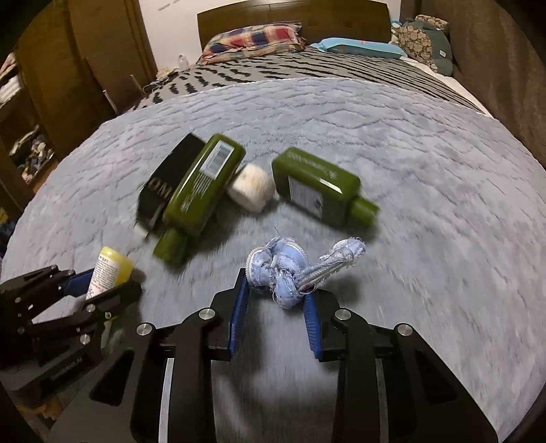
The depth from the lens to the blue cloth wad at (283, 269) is 10.4 cm.
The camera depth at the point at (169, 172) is 13.5 cm.
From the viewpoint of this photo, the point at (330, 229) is 14.7 cm away.
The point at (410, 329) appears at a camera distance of 6.2 cm.
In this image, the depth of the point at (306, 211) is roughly 16.1 cm.
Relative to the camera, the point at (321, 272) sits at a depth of 9.3 cm.
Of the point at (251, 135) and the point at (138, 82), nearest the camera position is the point at (251, 135).
